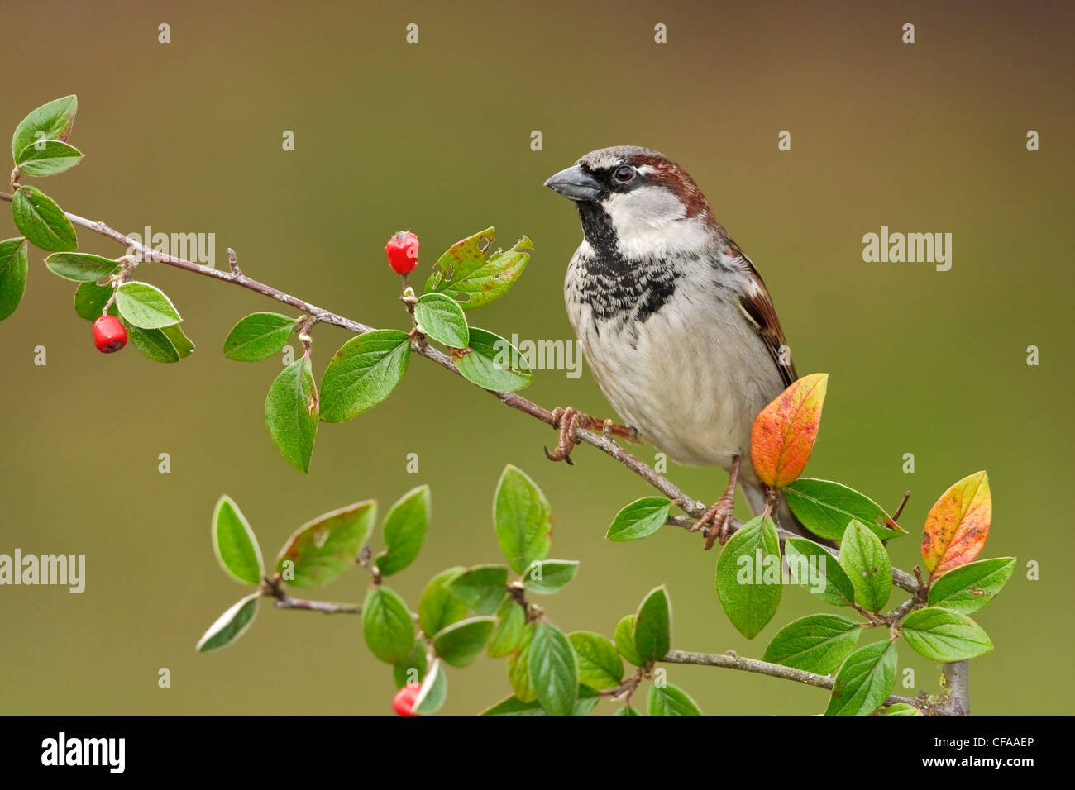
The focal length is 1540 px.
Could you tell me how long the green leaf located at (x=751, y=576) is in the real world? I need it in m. About 0.02 m.
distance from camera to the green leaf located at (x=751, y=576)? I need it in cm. About 28 cm.
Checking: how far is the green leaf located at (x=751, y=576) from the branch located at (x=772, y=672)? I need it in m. About 0.02 m.
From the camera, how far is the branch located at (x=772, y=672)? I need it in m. About 0.27 m.
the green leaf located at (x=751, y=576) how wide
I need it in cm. About 1 cm.
